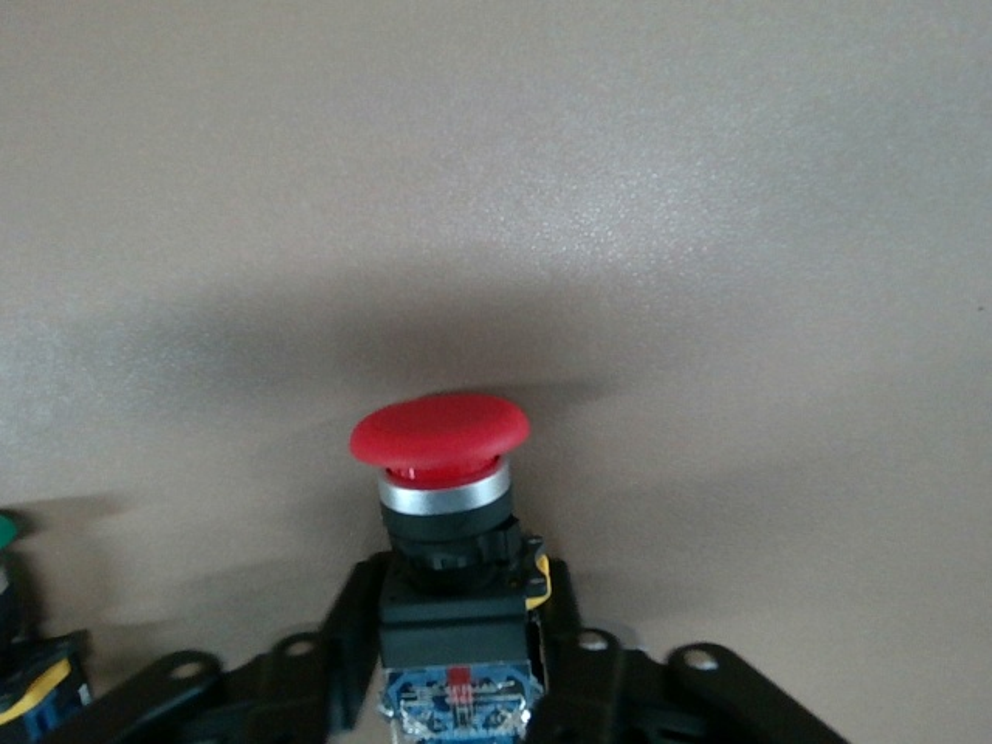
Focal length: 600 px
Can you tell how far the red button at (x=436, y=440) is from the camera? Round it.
12 cm
